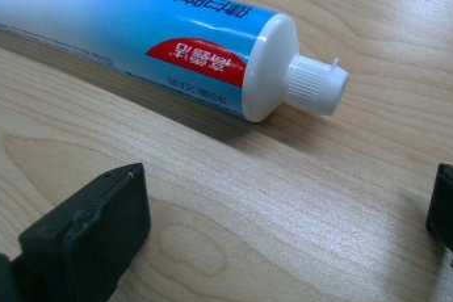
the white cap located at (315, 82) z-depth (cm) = 9.1
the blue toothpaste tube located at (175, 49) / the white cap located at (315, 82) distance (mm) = 47
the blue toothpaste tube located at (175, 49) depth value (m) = 0.094
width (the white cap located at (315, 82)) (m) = 0.019
